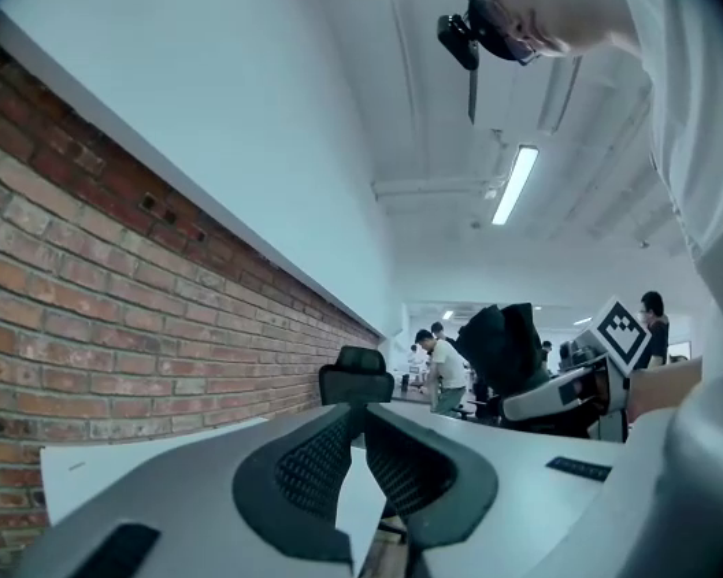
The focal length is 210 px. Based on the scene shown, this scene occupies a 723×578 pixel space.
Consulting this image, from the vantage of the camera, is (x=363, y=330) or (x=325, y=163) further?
(x=363, y=330)

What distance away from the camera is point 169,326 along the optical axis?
17.60 inches

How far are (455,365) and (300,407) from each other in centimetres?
180.4

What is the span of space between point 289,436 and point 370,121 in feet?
7.538

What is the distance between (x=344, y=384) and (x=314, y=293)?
59.8 centimetres

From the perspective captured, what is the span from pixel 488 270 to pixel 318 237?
3.173 m

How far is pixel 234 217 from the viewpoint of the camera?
0.543 m

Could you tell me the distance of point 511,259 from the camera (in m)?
3.108

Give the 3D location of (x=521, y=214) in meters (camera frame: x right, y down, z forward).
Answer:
(2.434, -1.171, 2.675)

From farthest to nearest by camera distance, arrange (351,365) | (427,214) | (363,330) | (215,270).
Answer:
(427,214), (363,330), (351,365), (215,270)

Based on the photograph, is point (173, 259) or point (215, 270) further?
point (215, 270)

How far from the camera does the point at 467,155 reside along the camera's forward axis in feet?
6.500

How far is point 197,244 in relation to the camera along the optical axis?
53.9 cm

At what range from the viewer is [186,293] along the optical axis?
1.666 feet

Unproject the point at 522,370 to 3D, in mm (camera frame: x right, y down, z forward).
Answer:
(175, 85, 183)

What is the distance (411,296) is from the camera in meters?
3.417

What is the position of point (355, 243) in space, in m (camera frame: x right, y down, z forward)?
(-0.046, -0.356, 1.584)

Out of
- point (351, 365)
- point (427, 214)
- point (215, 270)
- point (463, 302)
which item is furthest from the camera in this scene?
point (463, 302)

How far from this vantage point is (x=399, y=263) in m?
3.615

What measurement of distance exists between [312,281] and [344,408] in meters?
0.969

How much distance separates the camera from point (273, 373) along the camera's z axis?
0.877m

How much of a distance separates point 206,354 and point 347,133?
64.43 inches

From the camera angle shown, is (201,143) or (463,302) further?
(463,302)
